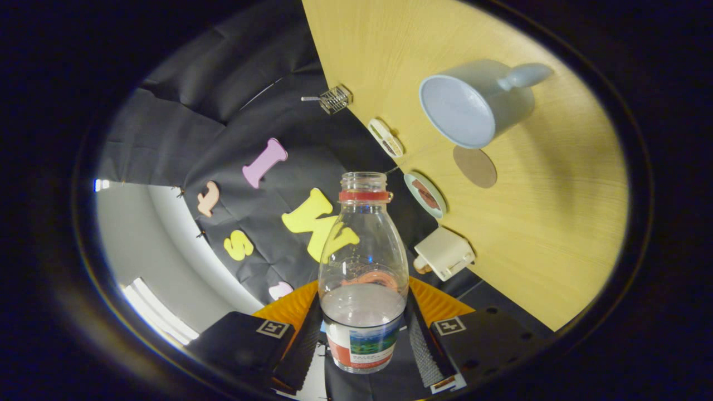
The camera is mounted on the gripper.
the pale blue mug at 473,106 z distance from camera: 10 cm.
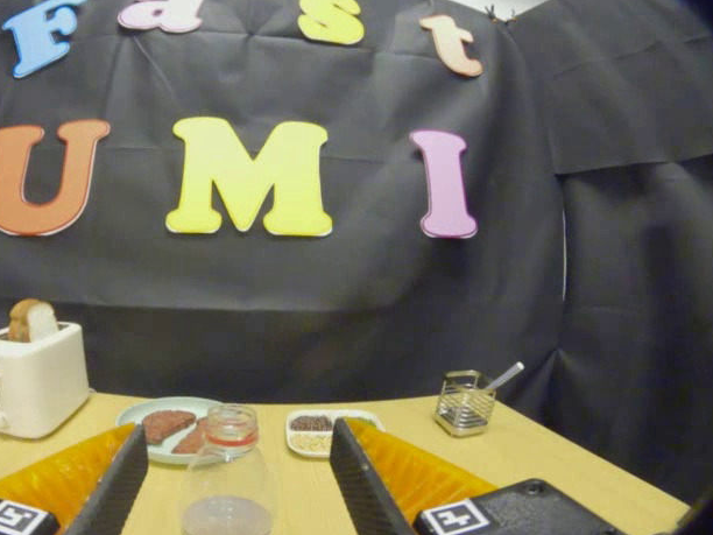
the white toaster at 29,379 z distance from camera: 33 cm.
